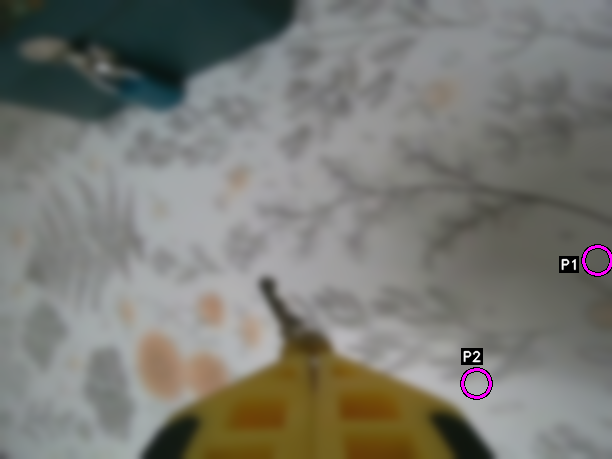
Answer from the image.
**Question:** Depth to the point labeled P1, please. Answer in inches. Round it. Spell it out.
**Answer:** four inches

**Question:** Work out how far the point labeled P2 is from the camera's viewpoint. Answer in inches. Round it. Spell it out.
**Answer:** five inches

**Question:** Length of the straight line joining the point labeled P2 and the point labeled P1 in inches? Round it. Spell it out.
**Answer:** two inches

